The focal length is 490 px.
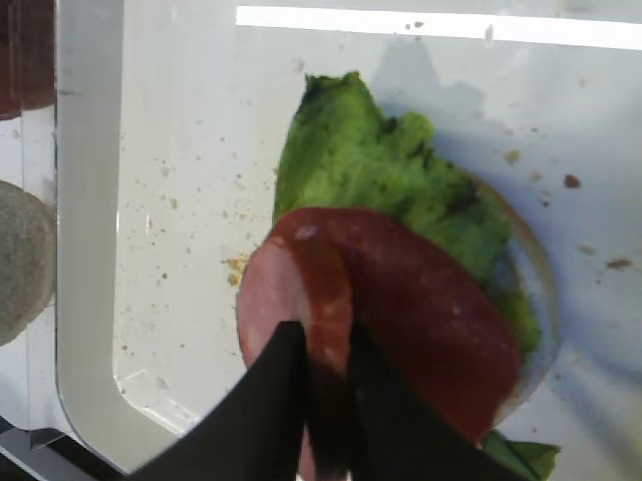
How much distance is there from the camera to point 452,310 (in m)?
0.110

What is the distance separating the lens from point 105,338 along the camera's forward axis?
0.248 meters

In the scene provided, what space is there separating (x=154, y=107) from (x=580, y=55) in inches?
6.32

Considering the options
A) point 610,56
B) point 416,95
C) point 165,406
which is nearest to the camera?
point 610,56

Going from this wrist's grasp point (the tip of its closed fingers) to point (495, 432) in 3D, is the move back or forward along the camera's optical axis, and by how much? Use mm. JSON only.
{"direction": "forward", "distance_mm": 35}

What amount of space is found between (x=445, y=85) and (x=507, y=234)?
1.92 inches

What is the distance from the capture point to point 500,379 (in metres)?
0.113

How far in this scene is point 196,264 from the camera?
21.2cm

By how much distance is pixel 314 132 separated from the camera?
133 mm

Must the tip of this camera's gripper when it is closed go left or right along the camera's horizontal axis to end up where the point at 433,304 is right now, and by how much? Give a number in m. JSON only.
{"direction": "right", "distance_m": 0.025}

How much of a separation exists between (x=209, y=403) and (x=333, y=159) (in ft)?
0.475

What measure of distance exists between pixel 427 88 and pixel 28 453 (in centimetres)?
41.9

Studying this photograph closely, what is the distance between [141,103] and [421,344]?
165 millimetres

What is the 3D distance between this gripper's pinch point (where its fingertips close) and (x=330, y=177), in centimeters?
4.8

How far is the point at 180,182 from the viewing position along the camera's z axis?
209 mm

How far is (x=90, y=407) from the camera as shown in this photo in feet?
0.803

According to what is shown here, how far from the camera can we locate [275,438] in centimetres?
7.4

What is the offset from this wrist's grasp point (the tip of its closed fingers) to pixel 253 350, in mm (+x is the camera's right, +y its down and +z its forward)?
(-19, 1, 14)

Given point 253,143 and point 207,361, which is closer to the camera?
point 253,143

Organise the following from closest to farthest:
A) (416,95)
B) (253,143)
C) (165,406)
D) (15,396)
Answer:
(416,95)
(253,143)
(165,406)
(15,396)

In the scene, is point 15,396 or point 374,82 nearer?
point 374,82

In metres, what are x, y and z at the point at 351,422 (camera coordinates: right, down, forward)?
(0.005, 0.038, 0.094)

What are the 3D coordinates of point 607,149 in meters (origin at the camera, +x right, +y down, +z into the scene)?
(0.073, -0.020, 0.127)

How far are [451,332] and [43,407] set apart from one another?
29.2cm

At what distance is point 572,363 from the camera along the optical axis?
0.140 metres

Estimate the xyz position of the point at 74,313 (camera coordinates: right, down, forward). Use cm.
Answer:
(-11.8, 4.2, 23.4)
